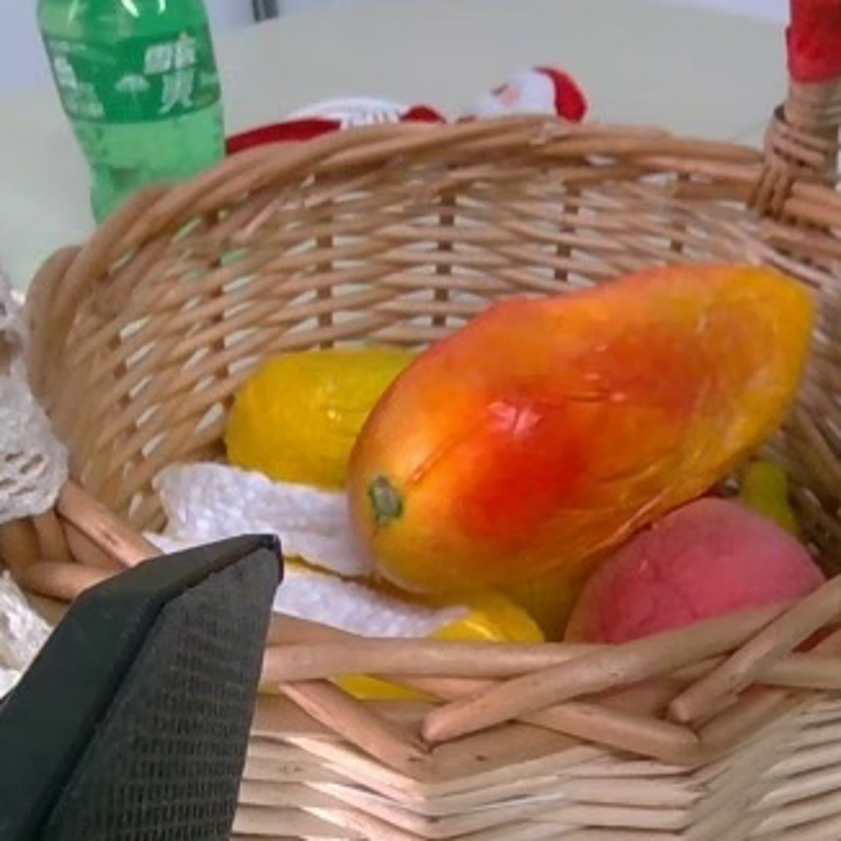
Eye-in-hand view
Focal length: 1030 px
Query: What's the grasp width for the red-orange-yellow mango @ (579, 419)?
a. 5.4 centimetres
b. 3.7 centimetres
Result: a. 5.4 centimetres
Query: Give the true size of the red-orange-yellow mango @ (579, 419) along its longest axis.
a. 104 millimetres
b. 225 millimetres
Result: a. 104 millimetres
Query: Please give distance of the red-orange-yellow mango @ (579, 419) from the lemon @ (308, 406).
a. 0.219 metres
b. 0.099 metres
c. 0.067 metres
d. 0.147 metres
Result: b. 0.099 metres
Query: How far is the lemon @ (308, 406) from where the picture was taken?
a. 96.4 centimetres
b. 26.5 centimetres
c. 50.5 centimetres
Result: b. 26.5 centimetres
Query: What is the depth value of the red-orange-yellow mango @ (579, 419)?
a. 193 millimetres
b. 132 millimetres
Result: a. 193 millimetres
